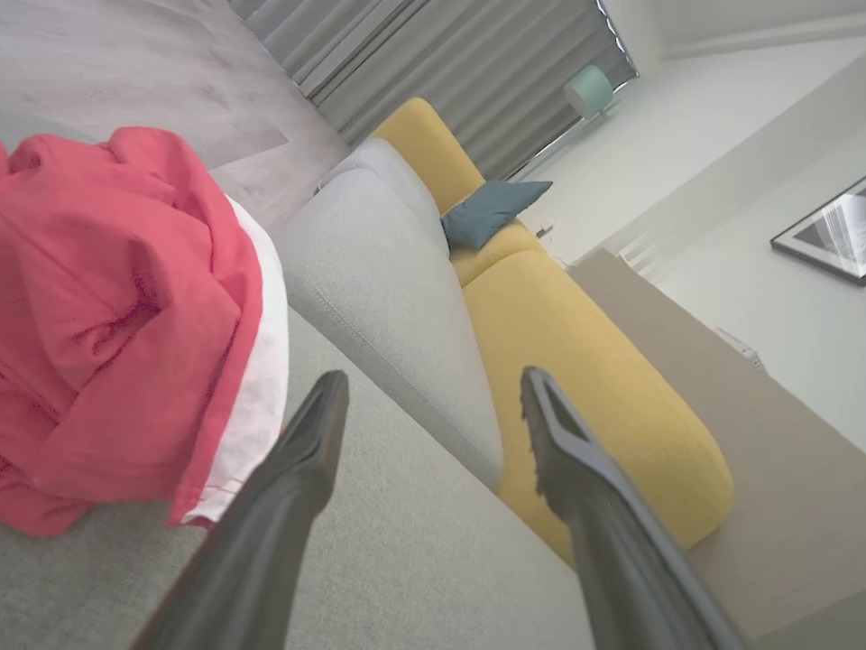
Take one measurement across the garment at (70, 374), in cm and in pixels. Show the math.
Physical span ≈ 16.6 cm
Opposite edges: (70, 141), (70, 524)
Span in pixels = 524 - 141 = 383 px
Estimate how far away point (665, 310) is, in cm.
141.0
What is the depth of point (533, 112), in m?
3.443
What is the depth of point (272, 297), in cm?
21.5
